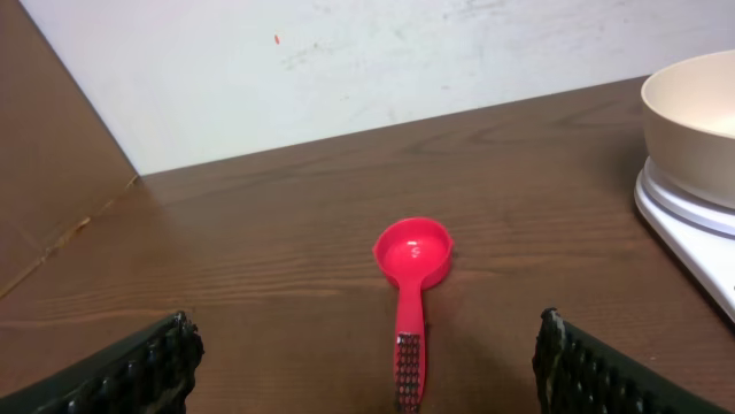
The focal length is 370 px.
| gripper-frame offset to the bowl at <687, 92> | Right 0.262 m / up 0.023 m / forward 0.246 m. |
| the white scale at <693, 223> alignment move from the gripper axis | Right 0.230 m / down 0.054 m. |
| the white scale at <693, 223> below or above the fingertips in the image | Above. |
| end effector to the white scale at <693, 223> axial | 0.161 m. |
